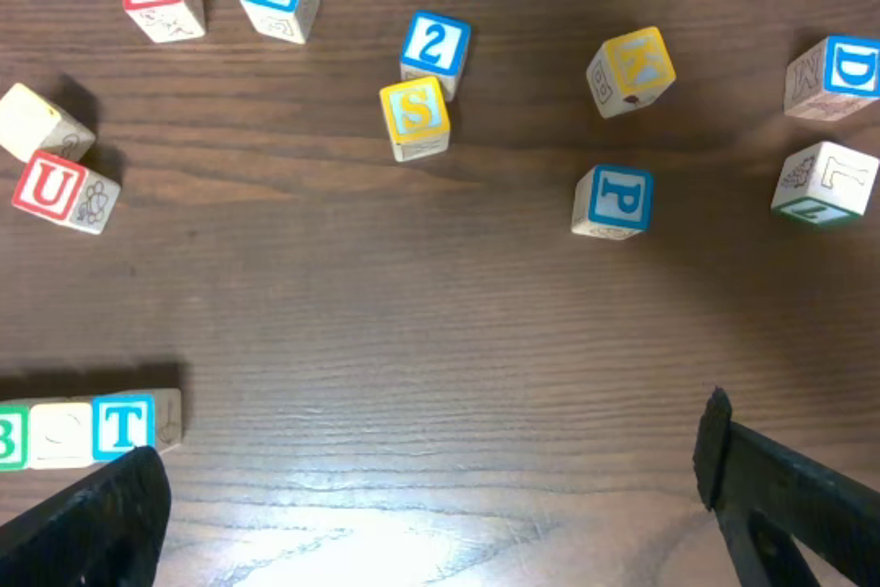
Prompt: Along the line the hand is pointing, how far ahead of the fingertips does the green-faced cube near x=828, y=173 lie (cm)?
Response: Approx. 19.1 centimeters.

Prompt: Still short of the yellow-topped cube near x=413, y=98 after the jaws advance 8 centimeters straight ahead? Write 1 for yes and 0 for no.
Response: 1

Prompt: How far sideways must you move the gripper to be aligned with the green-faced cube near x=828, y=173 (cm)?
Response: My estimate is 20.0 centimeters to the right.

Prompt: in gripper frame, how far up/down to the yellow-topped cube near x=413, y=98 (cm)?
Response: Go 4.9 centimeters up.

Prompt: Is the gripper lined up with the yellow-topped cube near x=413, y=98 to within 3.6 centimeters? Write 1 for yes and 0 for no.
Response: 0

